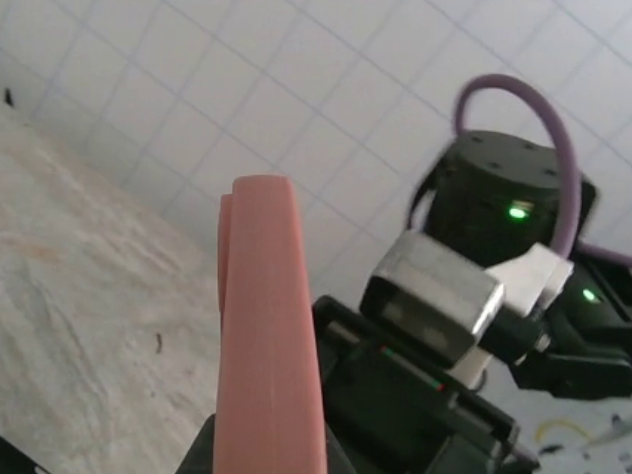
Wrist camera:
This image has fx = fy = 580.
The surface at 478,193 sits 0.269 m from the camera.
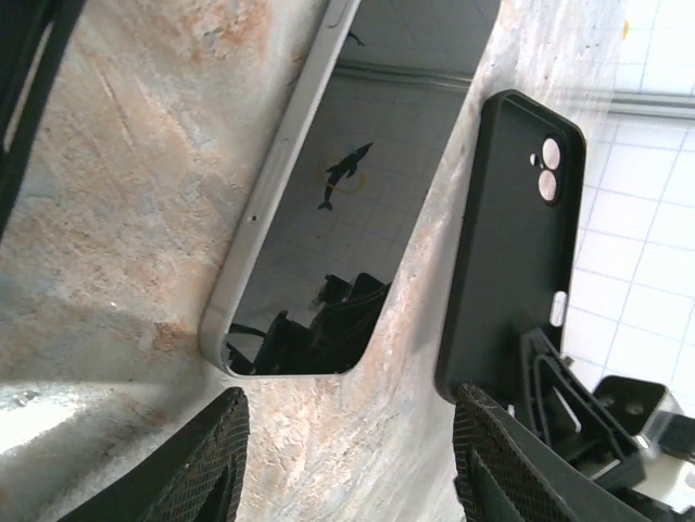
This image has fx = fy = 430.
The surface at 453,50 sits 0.135 m from the camera.
